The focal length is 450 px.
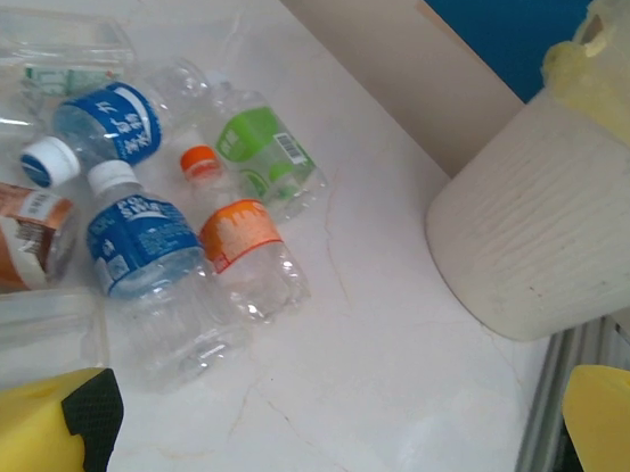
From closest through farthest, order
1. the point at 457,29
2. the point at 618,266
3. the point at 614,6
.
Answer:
1. the point at 614,6
2. the point at 618,266
3. the point at 457,29

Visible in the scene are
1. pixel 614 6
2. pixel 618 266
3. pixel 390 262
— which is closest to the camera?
pixel 614 6

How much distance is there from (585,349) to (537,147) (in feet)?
0.977

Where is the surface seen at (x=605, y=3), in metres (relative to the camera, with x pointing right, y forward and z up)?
(0.242, 0.355, 0.194)

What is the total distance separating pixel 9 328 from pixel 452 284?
411 mm

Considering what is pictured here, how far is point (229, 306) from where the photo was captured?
344 mm

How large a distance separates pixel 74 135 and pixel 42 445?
281 mm

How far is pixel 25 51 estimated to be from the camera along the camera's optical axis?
1.054 feet

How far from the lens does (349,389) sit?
366 mm

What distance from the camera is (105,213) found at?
0.936ft

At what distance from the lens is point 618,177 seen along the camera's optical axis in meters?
0.360

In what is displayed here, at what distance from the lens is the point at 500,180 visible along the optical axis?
448 mm

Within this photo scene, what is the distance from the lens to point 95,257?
28.7cm

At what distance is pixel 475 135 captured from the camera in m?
0.670

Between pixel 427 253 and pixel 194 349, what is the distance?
0.299m

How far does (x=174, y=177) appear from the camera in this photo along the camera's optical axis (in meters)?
0.392

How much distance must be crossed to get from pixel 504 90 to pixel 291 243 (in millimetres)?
413

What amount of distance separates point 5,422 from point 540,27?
2.194ft

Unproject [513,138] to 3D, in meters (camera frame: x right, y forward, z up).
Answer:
(0.201, 0.443, 0.099)

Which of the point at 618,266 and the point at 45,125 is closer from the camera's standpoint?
the point at 45,125

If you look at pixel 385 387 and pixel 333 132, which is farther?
pixel 333 132

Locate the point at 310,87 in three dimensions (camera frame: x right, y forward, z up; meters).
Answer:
(-0.006, 0.583, 0.196)

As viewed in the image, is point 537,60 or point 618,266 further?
point 537,60
